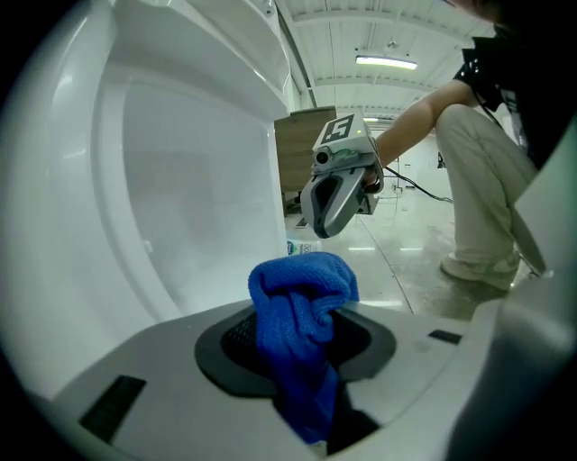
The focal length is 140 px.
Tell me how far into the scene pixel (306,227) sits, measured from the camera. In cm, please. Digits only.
75.6

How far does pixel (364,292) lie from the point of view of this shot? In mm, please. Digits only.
287

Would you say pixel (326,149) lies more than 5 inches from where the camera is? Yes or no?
Yes

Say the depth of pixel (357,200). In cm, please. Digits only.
15.0

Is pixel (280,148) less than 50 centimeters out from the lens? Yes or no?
No

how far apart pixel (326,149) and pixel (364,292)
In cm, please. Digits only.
31.7

